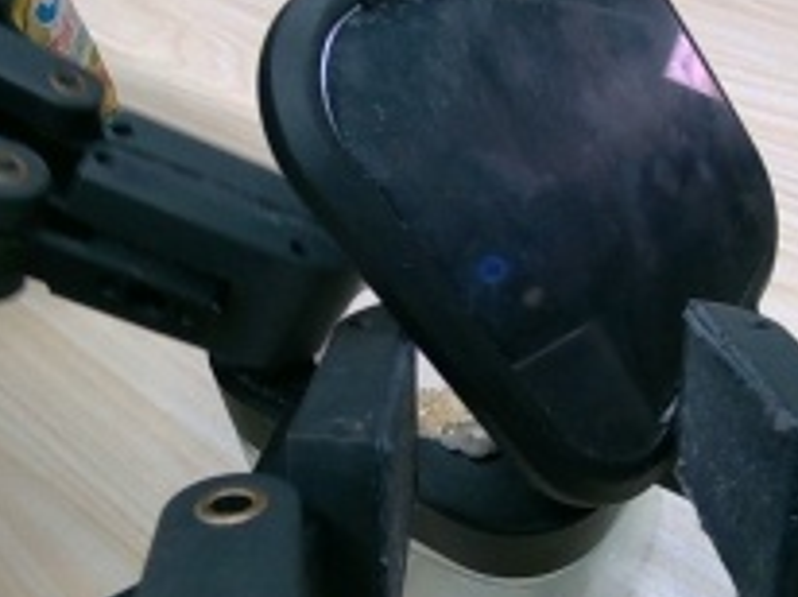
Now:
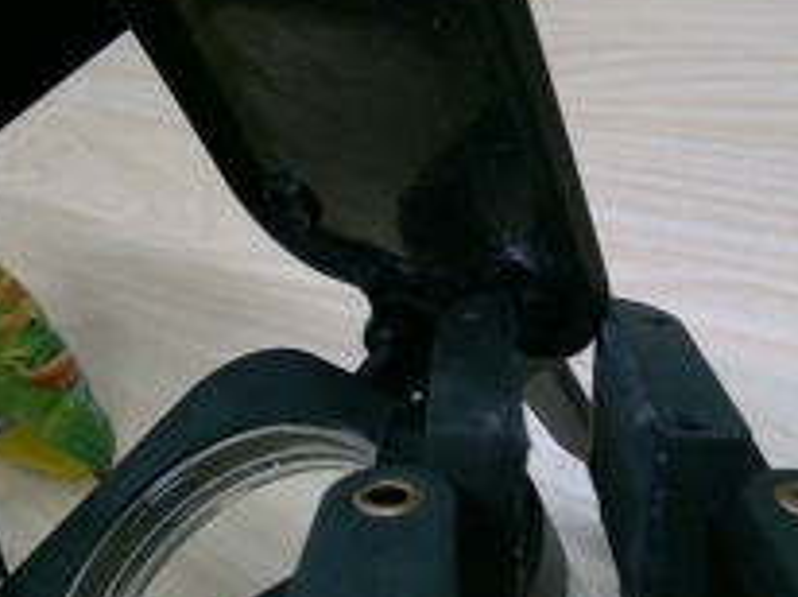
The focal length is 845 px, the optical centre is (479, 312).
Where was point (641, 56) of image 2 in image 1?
hidden
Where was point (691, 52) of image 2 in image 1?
[703, 52]
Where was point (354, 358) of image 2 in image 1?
hidden
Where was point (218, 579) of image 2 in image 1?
hidden
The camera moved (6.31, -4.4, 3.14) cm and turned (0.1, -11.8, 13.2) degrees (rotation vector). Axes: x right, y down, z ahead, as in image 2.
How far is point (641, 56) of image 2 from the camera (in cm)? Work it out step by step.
Same point in image 1: hidden, so can't triangulate
Estimated depth ≈ 31.8 cm
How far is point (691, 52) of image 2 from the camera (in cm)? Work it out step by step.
Same point in image 1: (703, 52)
Lens distortion: small
Without the rotation = (703, 52) rotated by (-0.1, 11.8, -13.2) degrees = (828, -34)
Parallax in x = 828 - 691 = 137 px
Pixels from centre = 828 - 479 = 349 px
Depth = (focal length · move right - pixels from centre · move ahead) / parallax = (845 · 6.31 - 349 · 3.14) / 137 = (5331.95 - 1095.86) / 137 = 4236.09 / 137 = 30.9 cm
